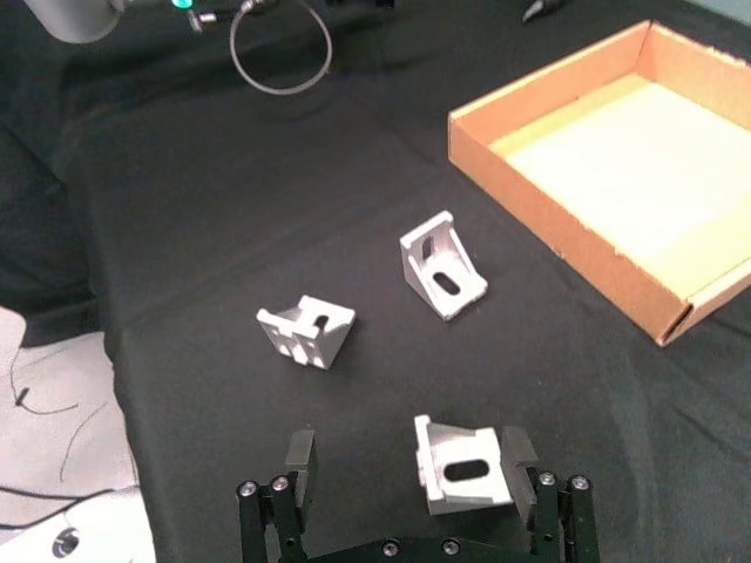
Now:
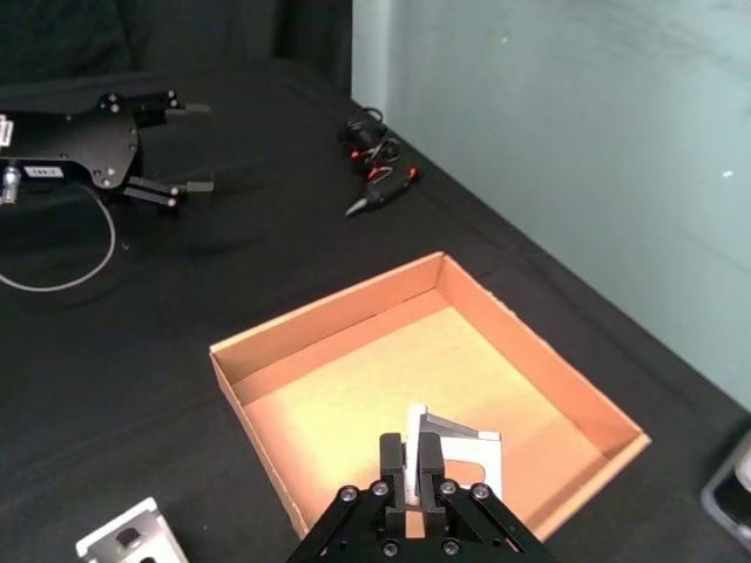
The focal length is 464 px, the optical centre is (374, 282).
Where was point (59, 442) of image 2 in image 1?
[332, 208]
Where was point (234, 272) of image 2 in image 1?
[429, 79]
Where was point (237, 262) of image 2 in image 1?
[430, 71]
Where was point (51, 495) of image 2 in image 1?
[341, 241]
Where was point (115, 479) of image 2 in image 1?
[387, 228]
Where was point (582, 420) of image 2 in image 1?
out of view
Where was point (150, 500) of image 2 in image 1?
[446, 213]
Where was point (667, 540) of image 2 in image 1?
out of view
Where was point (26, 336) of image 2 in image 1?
[272, 142]
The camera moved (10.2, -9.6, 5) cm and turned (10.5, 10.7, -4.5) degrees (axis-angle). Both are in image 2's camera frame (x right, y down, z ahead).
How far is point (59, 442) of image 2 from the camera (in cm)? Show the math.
Match in image 1: (332, 208)
Lens distortion: small
With the camera's turn undone = (332, 208) rotated by (-10.5, -10.7, 4.5) degrees = (246, 286)
Disparity in x = 246 - 59 = 187 px
Pixels from centre = 246 - 374 = -128 px
Depth = (focal length * move right - pixels from centre * move ahead) / disparity = (464 * 10.2 - (-128) * 5) / 187 = (4732.8 - (-640)) / 187 = 5372.8 / 187 = 28.7 cm
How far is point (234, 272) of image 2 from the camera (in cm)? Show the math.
Match in image 1: (429, 79)
Lens distortion: small
With the camera's turn undone = (429, 79) rotated by (-10.5, -10.7, 4.5) degrees = (353, 176)
Disparity in x = 353 - 234 = 119 px
Pixels from centre = 353 - 374 = -21 px
Depth = (focal length * move right - pixels from centre * move ahead) / disparity = (464 * 10.2 - (-21) * 5) / 119 = (4732.8 - (-105)) / 119 = 4837.8 / 119 = 40.7 cm
